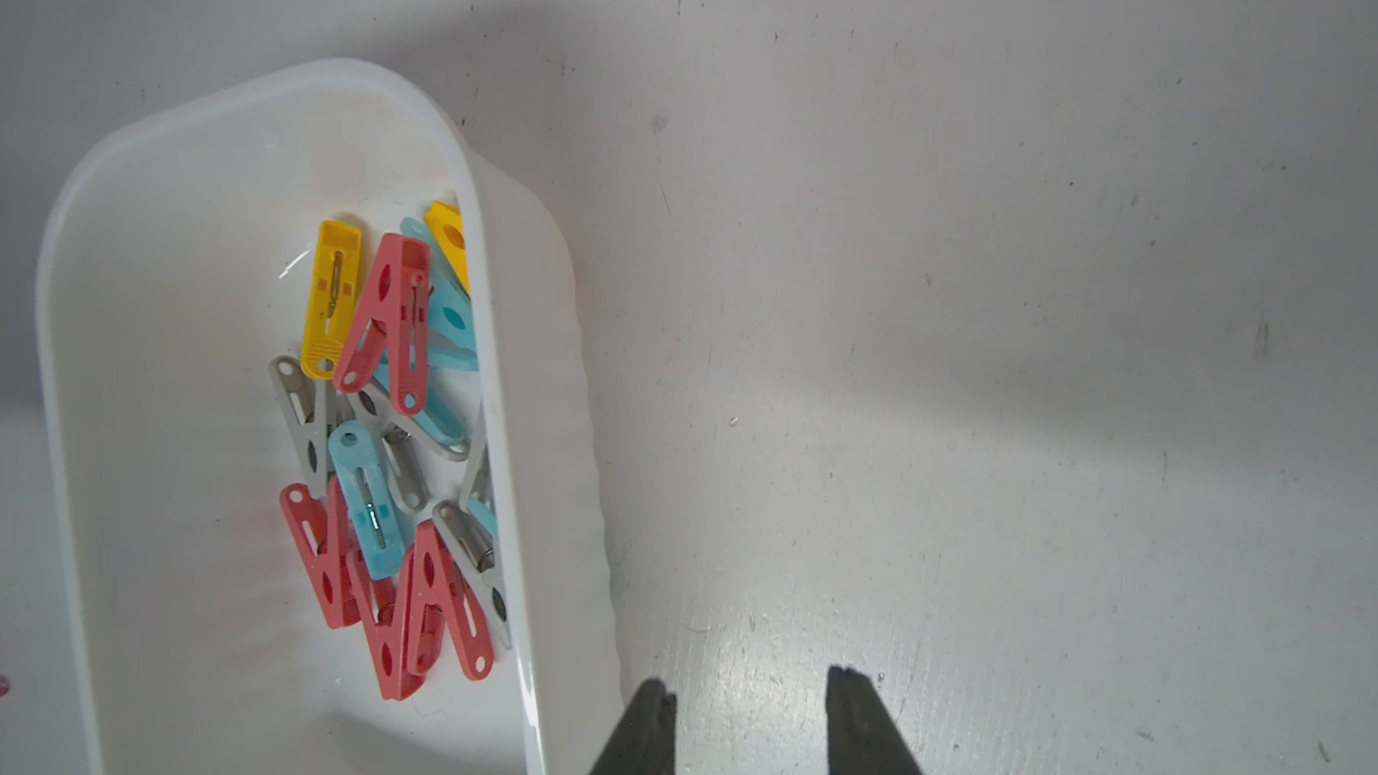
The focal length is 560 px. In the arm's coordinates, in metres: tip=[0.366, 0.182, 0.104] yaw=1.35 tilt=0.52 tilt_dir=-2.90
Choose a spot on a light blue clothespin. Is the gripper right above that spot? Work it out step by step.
Light blue clothespin: at (360, 470)
Going straight down, the gripper lands at: (772, 535)
Offset right in the image ~ -0.144 m
Offset up in the image ~ 0.015 m
Image right, in the arm's axes = (cos(yaw), sin(yaw)) = (cos(1.35), sin(1.35)) = (0.219, 0.976)
Image up, in the arm's axes = (-sin(yaw), cos(yaw)) = (-0.976, 0.219)
Move = offset right * image right + offset up * image up = -0.144 * (0.219, 0.976) + 0.015 * (-0.976, 0.219) = (-0.046, -0.137) m
Goal = tip + move = (0.366, 0.182) + (-0.046, -0.137) = (0.320, 0.045) m
Distance to move = sqrt((-0.046)**2 + (-0.137)**2) = 0.145 m
Lined up (within 0.02 m)? 0.145 >= 0.02, so no
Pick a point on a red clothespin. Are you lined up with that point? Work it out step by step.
Red clothespin: at (388, 323)
Going straight down, the gripper lands at: (772, 535)
Offset right in the image ~ -0.127 m
Offset up in the image ~ 0.064 m
Image right, in the arm's axes = (cos(yaw), sin(yaw)) = (cos(1.35), sin(1.35)) = (0.219, 0.976)
Image up, in the arm's axes = (-sin(yaw), cos(yaw)) = (-0.976, 0.219)
Move = offset right * image right + offset up * image up = -0.127 * (0.219, 0.976) + 0.064 * (-0.976, 0.219) = (-0.090, -0.110) m
Goal = tip + move = (0.366, 0.182) + (-0.090, -0.110) = (0.276, 0.072) m
Distance to move = sqrt((-0.090)**2 + (-0.110)**2) = 0.142 m
Lined up (within 0.02 m)? 0.142 >= 0.02, so no
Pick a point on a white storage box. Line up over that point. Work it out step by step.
White storage box: at (254, 748)
Going straight down, the gripper lands at: (772, 535)
Offset right in the image ~ -0.182 m
Offset up in the image ~ -0.078 m
Image right, in the arm's axes = (cos(yaw), sin(yaw)) = (cos(1.35), sin(1.35)) = (0.219, 0.976)
Image up, in the arm's axes = (-sin(yaw), cos(yaw)) = (-0.976, 0.219)
Move = offset right * image right + offset up * image up = -0.182 * (0.219, 0.976) + (-0.078) * (-0.976, 0.219) = (0.036, -0.195) m
Goal = tip + move = (0.366, 0.182) + (0.036, -0.195) = (0.402, -0.013) m
Distance to move = sqrt(0.036**2 + (-0.195)**2) = 0.198 m
Already lined up (within 0.02 m)? 0.198 >= 0.02, so no
